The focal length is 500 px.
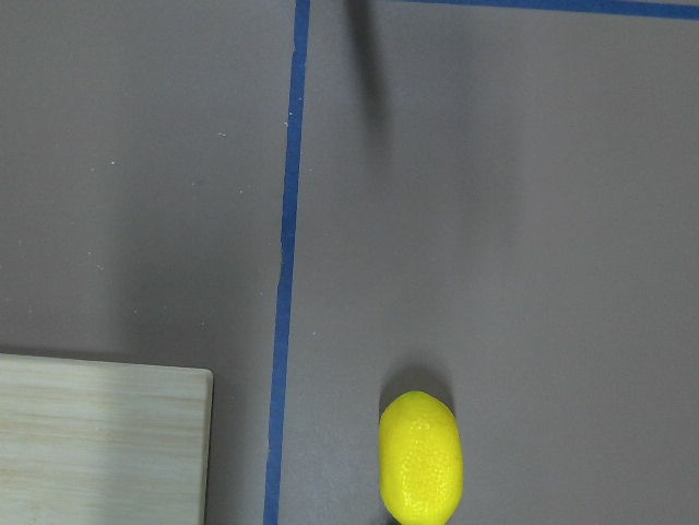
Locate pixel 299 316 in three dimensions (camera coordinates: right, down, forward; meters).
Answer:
(-0.036, 0.039, 0.353)

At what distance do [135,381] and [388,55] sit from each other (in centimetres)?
28.4

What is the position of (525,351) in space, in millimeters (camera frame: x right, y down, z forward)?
(122, 63, 353)

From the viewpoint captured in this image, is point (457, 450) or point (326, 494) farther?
point (326, 494)

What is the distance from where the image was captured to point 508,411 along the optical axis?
1.155 ft

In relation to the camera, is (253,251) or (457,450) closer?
(457,450)

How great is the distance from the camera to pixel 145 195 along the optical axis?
35.3 centimetres

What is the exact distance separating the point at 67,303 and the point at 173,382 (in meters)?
0.094

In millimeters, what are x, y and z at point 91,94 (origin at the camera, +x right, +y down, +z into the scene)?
(-182, -117, 354)

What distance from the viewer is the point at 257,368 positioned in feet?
1.156

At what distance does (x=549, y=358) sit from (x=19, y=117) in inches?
16.09

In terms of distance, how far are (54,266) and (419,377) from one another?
267mm

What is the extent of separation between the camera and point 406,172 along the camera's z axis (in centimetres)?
35.4

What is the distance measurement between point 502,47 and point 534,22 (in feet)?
0.095

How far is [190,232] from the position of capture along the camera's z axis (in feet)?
1.159

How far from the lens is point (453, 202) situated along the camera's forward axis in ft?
1.161

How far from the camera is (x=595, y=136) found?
0.355 m

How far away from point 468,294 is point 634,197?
0.135m

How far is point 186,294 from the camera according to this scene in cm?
35.3

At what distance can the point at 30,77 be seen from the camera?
1.161ft
